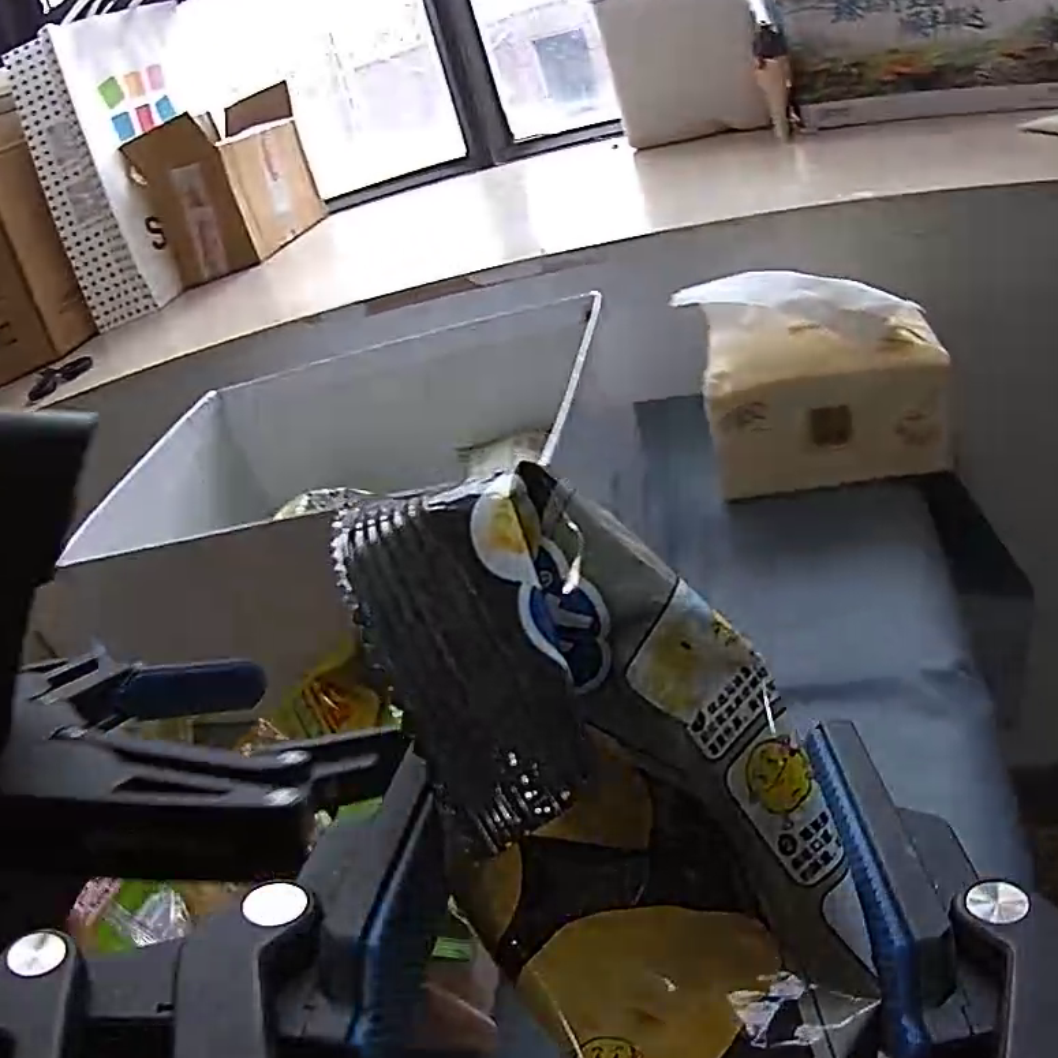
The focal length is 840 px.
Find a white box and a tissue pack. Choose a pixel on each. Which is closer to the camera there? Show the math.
White box: at (184, 564), depth ≈ 35.5 cm
Tissue pack: at (822, 374), depth ≈ 43.0 cm
Compare the depths: 35.5 < 43.0
Closer: white box
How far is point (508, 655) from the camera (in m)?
0.10
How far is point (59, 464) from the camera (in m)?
0.15
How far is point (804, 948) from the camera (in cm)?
9.9
